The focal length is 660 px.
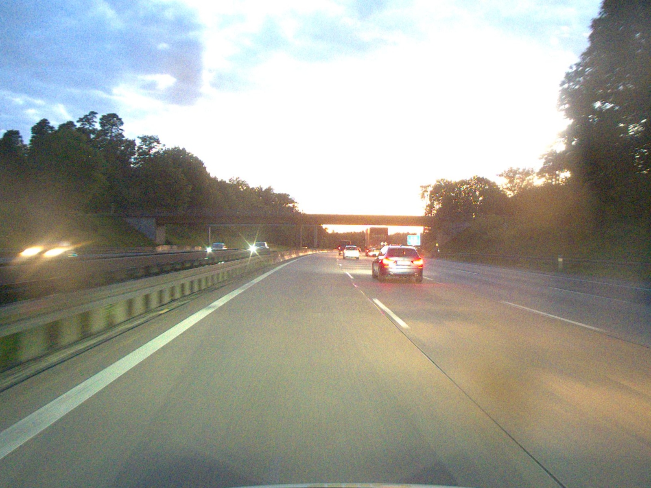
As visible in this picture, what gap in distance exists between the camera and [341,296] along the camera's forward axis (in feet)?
60.9

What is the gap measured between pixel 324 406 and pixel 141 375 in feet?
7.98

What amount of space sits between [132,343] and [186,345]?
0.80 m

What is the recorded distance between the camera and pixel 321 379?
7336 mm

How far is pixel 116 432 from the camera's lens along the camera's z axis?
204 inches

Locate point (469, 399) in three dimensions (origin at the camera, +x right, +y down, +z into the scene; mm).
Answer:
(1395, 1437, 6367)

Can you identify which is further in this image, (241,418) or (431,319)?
(431,319)

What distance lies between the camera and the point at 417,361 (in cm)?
849

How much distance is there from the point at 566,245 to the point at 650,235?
41.3 feet

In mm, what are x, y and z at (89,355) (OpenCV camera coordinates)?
(-3066, 1378, 8552)

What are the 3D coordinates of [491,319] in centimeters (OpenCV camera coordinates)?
(338, 148, 1344)

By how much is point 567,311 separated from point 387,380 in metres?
9.54

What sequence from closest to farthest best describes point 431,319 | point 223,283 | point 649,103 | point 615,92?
1. point 431,319
2. point 223,283
3. point 649,103
4. point 615,92

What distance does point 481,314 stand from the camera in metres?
14.4

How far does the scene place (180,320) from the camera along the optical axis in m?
12.4

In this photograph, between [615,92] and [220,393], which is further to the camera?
[615,92]

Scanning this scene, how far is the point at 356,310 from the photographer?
14.7 meters

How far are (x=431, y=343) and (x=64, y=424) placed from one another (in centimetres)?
605

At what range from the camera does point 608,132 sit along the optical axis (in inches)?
2260

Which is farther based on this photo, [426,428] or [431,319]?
[431,319]

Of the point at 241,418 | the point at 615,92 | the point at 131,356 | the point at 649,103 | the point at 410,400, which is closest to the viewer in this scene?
the point at 241,418

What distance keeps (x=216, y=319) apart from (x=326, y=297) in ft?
19.5

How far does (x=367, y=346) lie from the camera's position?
9664mm
